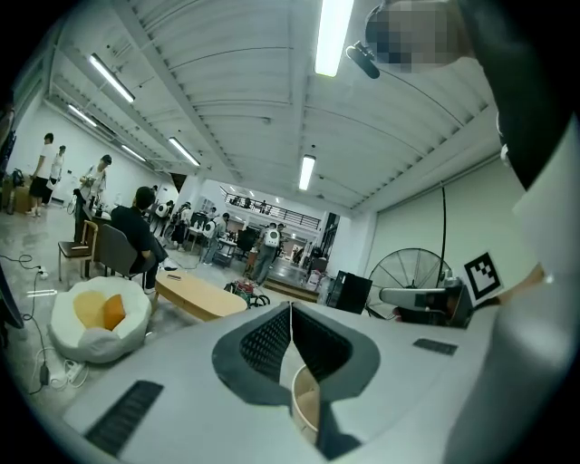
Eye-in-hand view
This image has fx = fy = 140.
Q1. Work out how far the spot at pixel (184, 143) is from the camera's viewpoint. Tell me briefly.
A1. The spot at pixel (184, 143) has a depth from the camera of 2857 millimeters.

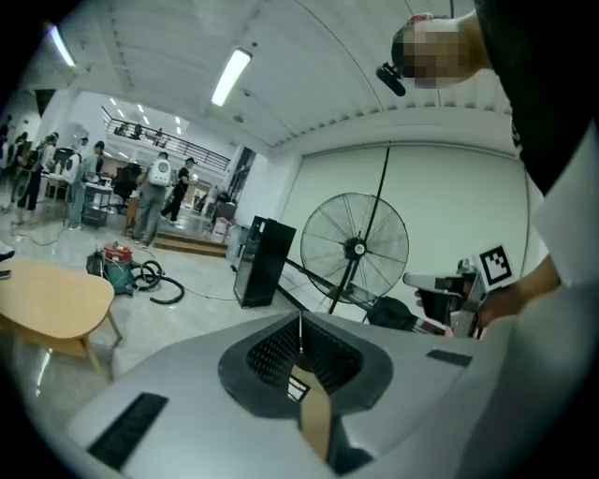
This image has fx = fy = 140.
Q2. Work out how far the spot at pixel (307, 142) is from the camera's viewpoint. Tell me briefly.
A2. The spot at pixel (307, 142) has a depth from the camera of 2451 millimeters.

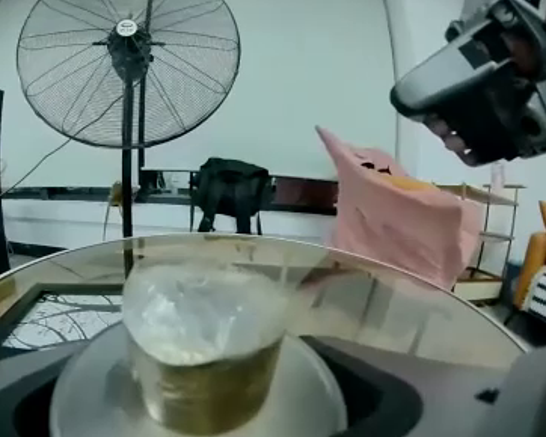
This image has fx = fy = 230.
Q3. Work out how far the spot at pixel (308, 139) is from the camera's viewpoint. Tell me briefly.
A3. The spot at pixel (308, 139) has a depth from the camera of 1530 millimeters.

